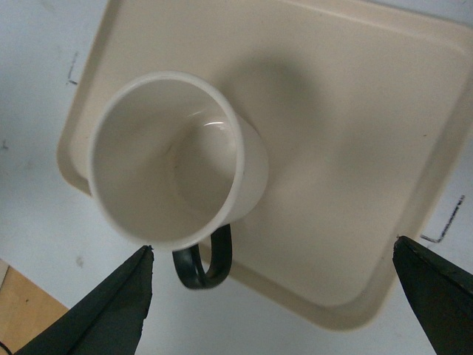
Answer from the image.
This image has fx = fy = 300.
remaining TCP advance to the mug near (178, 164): 148 millimeters.
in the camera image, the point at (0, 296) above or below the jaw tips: Below.
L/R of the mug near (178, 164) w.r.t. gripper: Left.
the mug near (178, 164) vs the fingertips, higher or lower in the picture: Higher.
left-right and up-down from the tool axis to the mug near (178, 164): Left 58 millimeters / down 44 millimeters.
